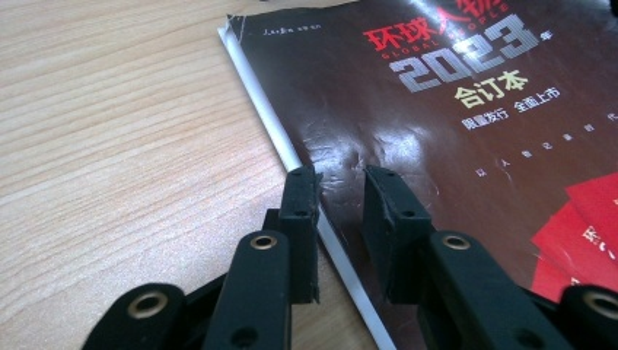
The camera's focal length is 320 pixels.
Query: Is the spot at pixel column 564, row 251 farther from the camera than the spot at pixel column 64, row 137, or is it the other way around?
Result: The spot at pixel column 64, row 137.
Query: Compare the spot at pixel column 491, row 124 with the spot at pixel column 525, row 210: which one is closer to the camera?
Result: The spot at pixel column 525, row 210.
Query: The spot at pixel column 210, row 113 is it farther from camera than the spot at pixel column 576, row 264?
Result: Yes.
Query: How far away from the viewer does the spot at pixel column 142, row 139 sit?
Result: 132mm.
